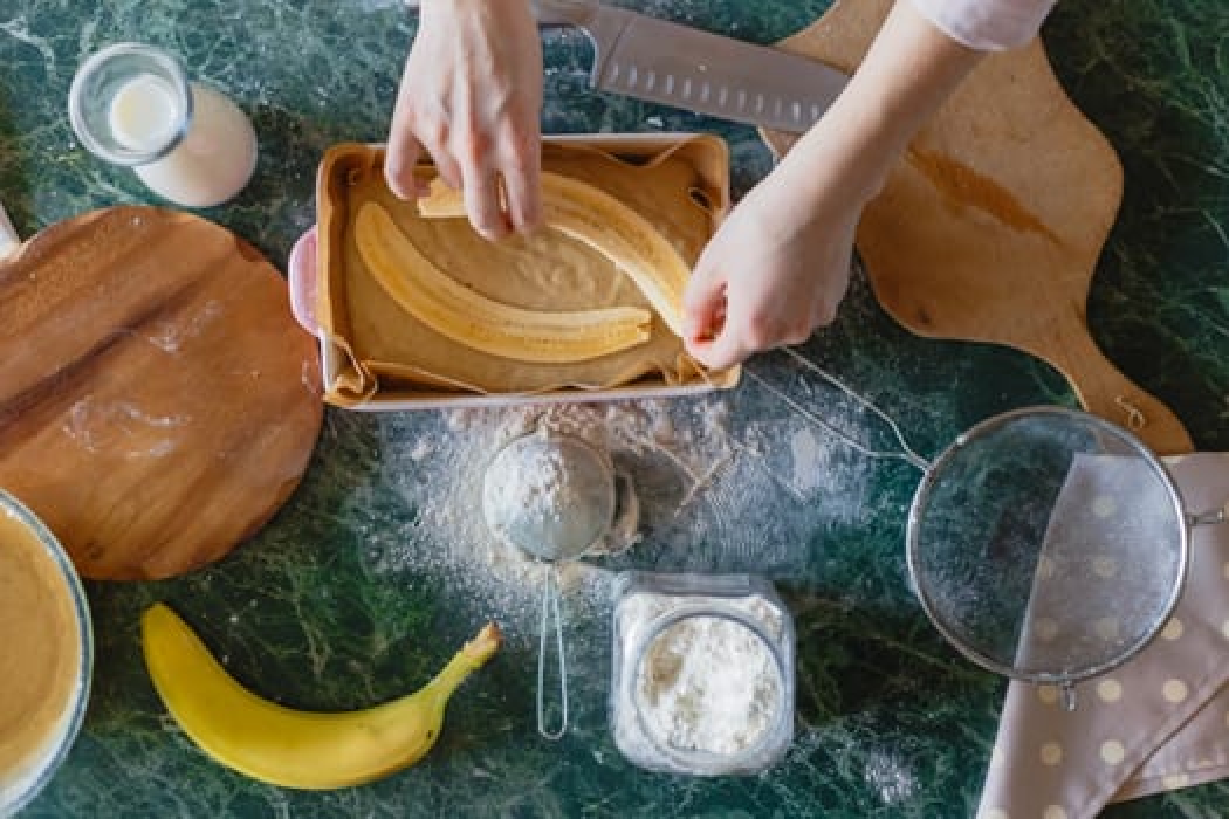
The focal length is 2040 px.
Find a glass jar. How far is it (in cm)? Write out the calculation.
Pixel: (701, 672)
Edge pixels: (677, 574), (726, 773)
Size in the image = √((726 − 677)² + (773 − 574)²) = 205 px
True size ≈ 9.9 cm
Distance = focal length × true size ÷ size in the image = 2040 × 9.9 ÷ 205 = 98.5 cm
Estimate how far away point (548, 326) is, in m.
1.017
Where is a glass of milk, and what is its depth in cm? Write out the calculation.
Pixel: (162, 125)
Edge pixels: (78, 69), (246, 181)
Size in the image = √((246 − 78)² + (181 − 69)²) = 202 px
True size ≈ 10.0 cm
Distance = focal length × true size ÷ size in the image = 2040 × 10.0 ÷ 202 = 101.0 cm
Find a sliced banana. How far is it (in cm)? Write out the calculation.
Pixel: (483, 310)
Edge pixels: (359, 253), (642, 342)
Size in the image = √((642 − 359)² + (342 − 253)²) = 297 px
True size ≈ 14.8 cm
Distance = focal length × true size ÷ size in the image = 2040 × 14.8 ÷ 297 = 101.7 cm
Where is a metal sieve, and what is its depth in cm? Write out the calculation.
Pixel: (1040, 541)
Edge pixels: (750, 373), (1166, 616)
Size in the image = √((1166 − 750)² + (616 − 373)²) = 482 px
True size ≈ 24.5 cm
Distance = focal length × true size ÷ size in the image = 2040 × 24.5 ÷ 482 = 103.7 cm
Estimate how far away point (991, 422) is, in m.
1.015
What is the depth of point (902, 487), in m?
1.048
